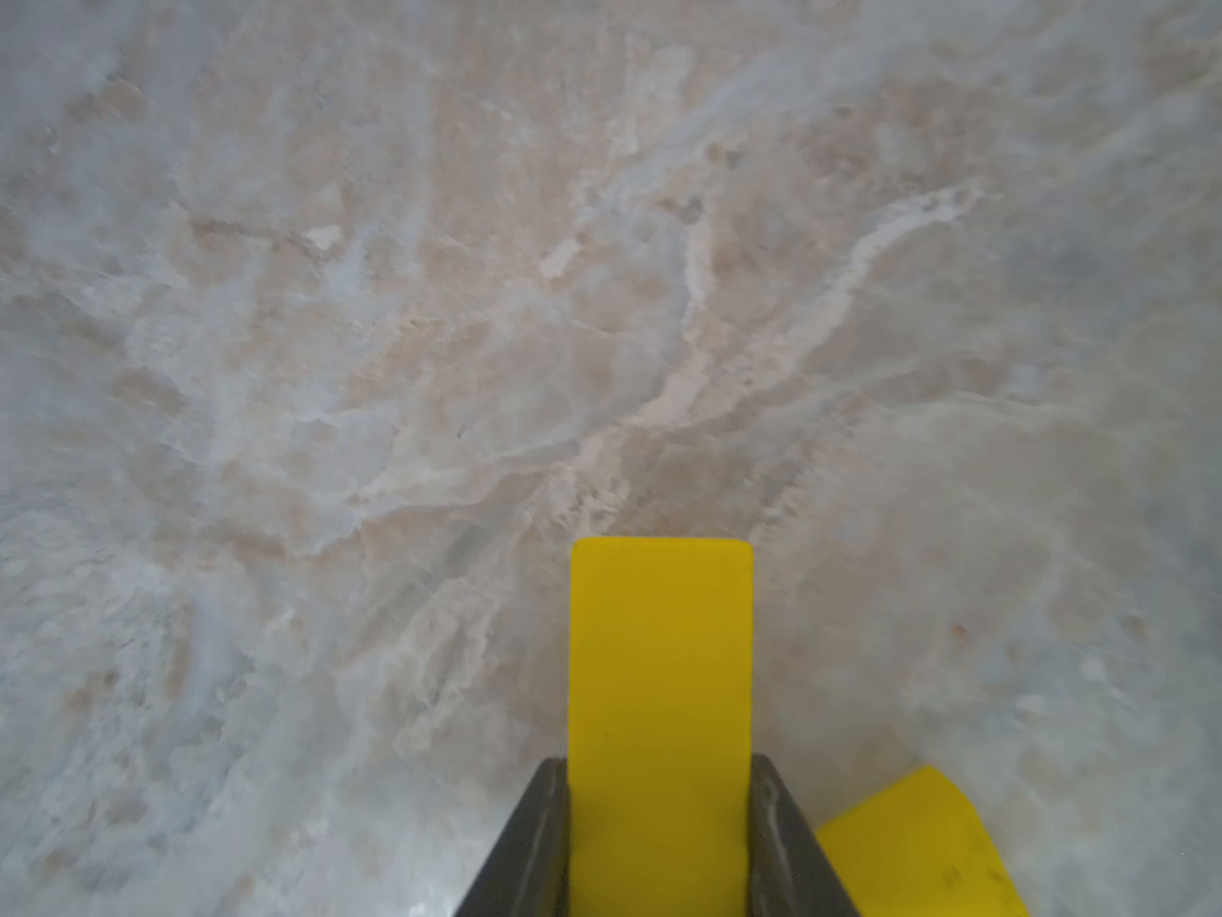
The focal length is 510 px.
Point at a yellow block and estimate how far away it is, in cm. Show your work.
Position in the image: (661, 594)
Edge pixels: (569, 726), (749, 729)
Size in pixels = √((749 - 569)² + (729 - 726)²) = 180 px
True size ≈ 2.8 cm
Depth = focal length × true size / size in pixels = 510 × 2.8 / 180 = 7.9 cm
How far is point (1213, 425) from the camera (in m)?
0.116
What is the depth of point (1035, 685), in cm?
11.2
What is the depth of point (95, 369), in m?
0.118
